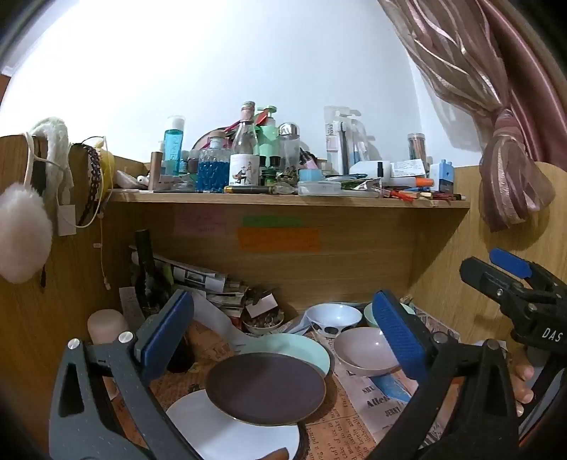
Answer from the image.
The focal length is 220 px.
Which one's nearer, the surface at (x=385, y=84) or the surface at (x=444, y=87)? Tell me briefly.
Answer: Looks like the surface at (x=444, y=87).
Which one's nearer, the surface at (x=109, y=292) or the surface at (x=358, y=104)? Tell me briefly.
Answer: Looks like the surface at (x=109, y=292).
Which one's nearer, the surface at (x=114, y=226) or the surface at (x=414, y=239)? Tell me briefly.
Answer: Looks like the surface at (x=114, y=226).
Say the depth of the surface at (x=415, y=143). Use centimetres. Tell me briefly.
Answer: 48.0 centimeters or so.
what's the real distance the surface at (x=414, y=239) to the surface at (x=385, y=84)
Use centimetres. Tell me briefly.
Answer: I'd say 50.3 centimeters.
